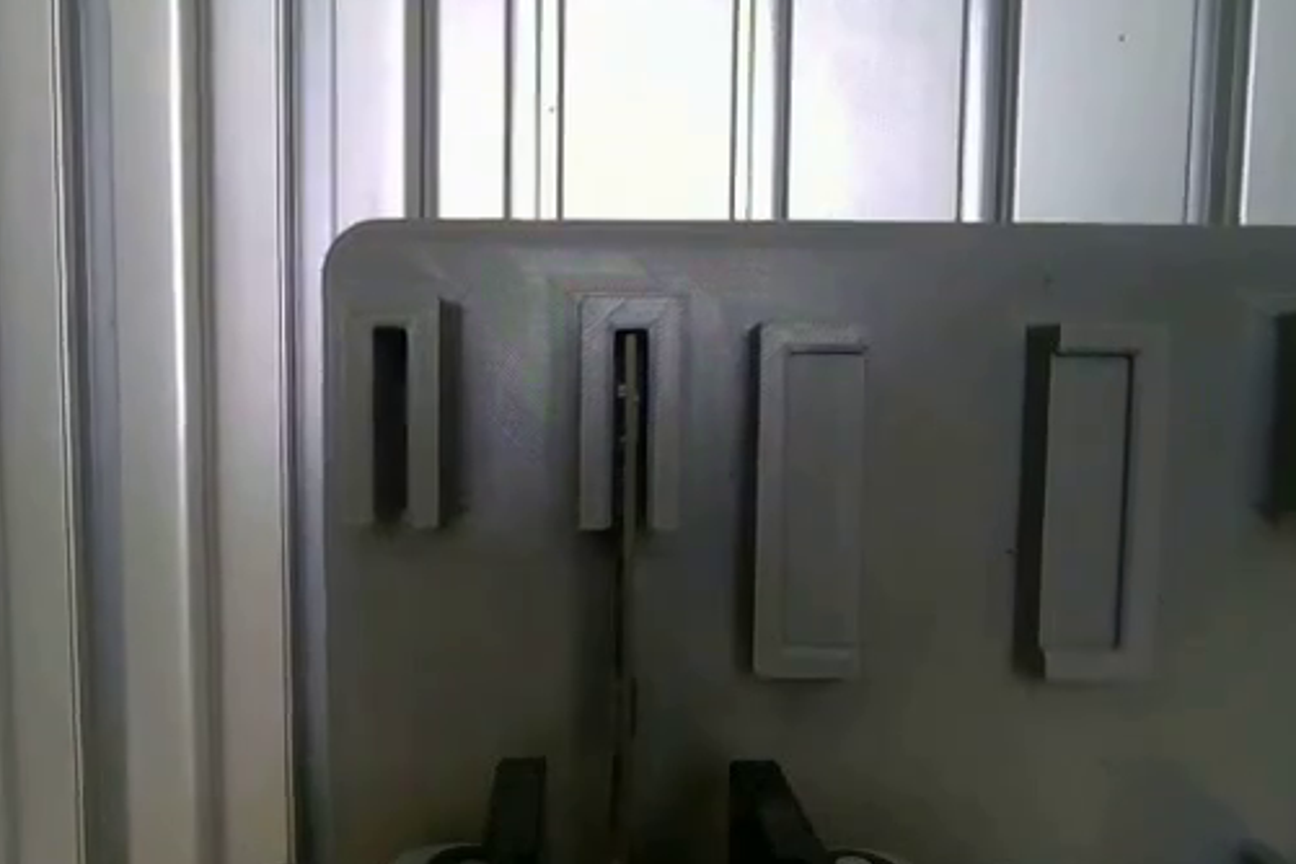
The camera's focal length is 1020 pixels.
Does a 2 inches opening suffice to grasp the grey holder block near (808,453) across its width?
yep
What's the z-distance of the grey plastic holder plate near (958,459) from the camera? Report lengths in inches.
6.8
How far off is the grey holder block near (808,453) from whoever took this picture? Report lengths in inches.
6.5
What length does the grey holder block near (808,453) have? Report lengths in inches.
2.3
